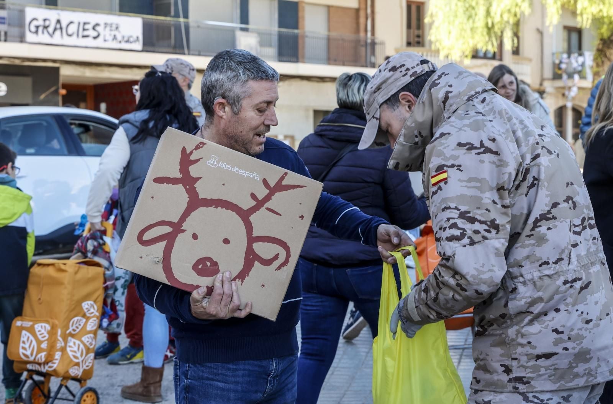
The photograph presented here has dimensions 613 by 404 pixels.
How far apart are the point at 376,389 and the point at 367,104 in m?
0.98

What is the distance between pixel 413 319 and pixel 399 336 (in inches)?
9.4

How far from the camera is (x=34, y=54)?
19.0 meters

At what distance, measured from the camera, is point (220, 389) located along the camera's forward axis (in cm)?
234

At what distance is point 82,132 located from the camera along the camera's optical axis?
7637mm

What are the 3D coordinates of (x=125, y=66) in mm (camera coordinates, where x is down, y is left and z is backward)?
(-3866, 5152, -20984)

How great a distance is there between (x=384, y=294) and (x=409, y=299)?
43 centimetres

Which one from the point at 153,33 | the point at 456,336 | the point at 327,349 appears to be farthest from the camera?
the point at 153,33

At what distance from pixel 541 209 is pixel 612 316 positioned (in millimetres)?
426

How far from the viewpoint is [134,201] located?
2512mm

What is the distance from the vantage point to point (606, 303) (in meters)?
2.11

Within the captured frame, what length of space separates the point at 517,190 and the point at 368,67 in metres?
24.3

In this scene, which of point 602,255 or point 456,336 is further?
point 456,336

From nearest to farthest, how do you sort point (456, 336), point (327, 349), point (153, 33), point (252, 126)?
point (252, 126)
point (327, 349)
point (456, 336)
point (153, 33)

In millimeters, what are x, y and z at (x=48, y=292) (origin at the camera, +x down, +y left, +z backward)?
(486, 1382, -3955)

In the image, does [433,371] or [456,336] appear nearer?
[433,371]

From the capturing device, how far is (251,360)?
2.36 m

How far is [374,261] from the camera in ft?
11.9

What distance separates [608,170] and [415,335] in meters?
1.28

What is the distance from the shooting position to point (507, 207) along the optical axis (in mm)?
1954

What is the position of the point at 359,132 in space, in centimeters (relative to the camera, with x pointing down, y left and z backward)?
(-35, -27, -369)

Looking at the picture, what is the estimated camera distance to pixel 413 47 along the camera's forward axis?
1075 inches
